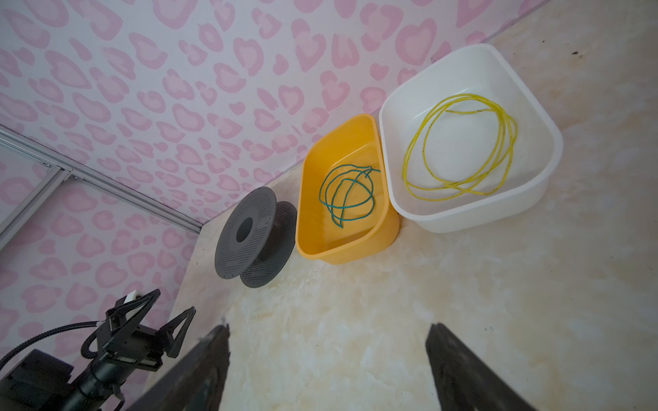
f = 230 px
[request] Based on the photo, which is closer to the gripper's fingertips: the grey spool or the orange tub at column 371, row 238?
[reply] the orange tub
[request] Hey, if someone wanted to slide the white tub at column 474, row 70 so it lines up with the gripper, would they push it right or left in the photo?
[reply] left
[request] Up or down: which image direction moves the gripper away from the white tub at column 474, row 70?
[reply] down
